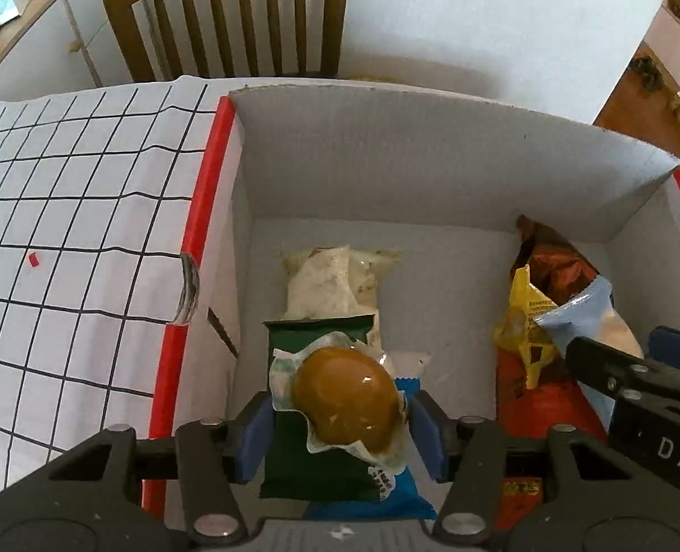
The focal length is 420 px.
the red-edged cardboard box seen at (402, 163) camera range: 23.6 cm
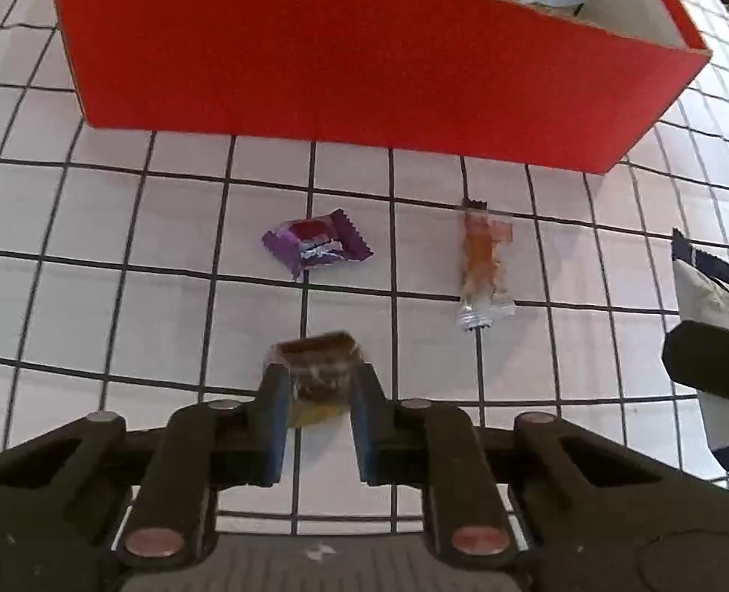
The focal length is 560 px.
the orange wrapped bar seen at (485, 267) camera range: 24.4 cm
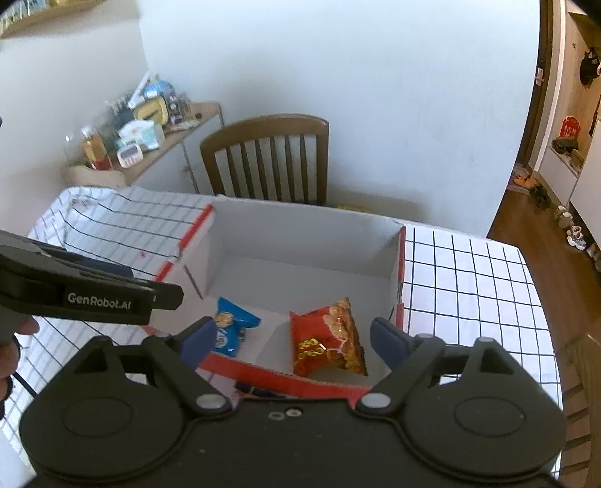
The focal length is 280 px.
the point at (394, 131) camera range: 97.6 cm
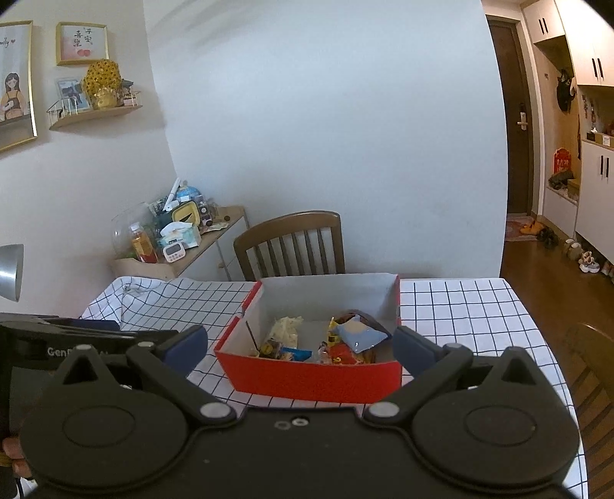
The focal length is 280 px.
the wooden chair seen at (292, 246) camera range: 125.6 cm
